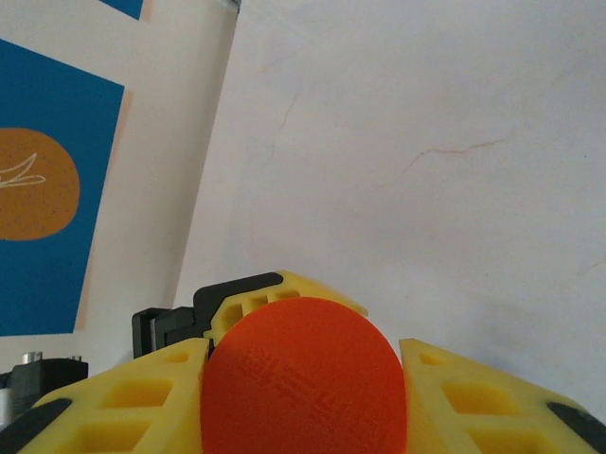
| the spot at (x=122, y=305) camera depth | 26 inches |
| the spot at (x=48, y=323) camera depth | 23 inches |
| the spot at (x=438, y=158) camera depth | 13 inches |
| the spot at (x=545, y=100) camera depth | 11 inches |
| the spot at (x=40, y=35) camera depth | 20 inches |
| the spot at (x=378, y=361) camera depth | 3 inches |
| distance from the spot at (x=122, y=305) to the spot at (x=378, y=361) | 26 inches |
